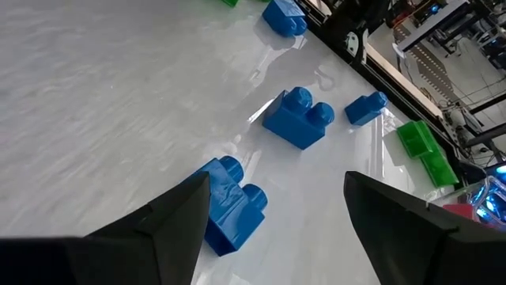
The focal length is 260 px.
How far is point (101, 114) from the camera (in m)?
0.209
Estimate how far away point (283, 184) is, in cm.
27.7
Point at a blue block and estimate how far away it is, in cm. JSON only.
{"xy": [297, 122], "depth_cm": 28.5}
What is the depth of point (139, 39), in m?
0.269
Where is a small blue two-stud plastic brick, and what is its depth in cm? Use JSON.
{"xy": [238, 203], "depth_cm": 20.1}
